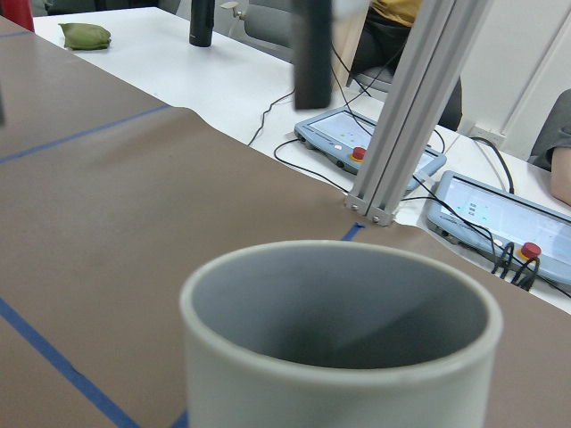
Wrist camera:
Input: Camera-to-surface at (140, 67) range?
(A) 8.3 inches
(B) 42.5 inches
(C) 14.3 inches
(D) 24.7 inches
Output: B
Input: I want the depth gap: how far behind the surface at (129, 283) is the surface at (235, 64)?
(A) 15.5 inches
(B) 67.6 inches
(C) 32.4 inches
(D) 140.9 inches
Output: C
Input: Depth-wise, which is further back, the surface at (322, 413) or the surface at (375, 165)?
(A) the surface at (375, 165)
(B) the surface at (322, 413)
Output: A
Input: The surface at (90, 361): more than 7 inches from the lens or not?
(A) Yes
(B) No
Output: A
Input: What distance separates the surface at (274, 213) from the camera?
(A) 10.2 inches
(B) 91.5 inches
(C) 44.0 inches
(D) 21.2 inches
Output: D
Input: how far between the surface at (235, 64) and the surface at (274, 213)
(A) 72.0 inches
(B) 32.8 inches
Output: B
